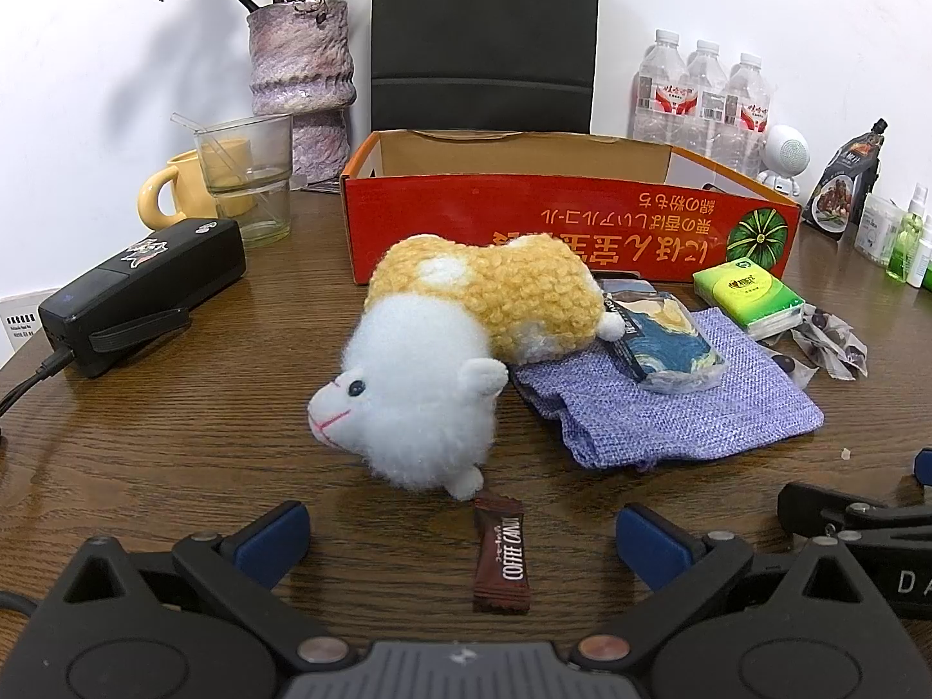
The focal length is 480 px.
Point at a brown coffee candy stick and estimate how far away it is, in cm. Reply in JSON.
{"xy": [501, 557], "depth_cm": 14.0}
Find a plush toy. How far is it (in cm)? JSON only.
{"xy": [461, 358], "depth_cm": 15.2}
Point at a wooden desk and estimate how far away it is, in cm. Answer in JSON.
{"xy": [179, 423], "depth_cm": 19.0}
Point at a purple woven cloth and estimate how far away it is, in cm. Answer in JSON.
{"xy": [693, 409], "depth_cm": 18.6}
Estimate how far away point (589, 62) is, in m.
0.43
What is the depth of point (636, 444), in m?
0.16
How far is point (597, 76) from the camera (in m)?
0.53
